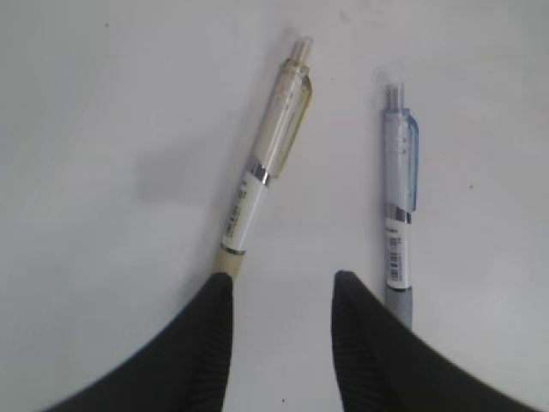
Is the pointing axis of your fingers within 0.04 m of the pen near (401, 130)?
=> No.
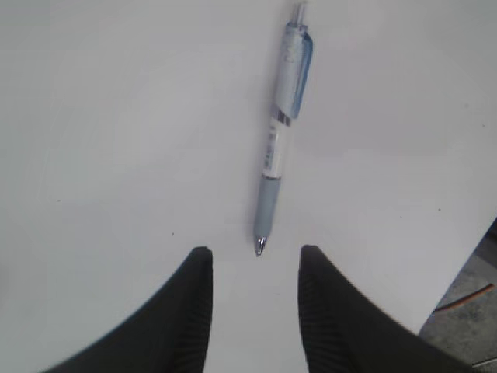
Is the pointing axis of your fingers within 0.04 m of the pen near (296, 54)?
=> No.
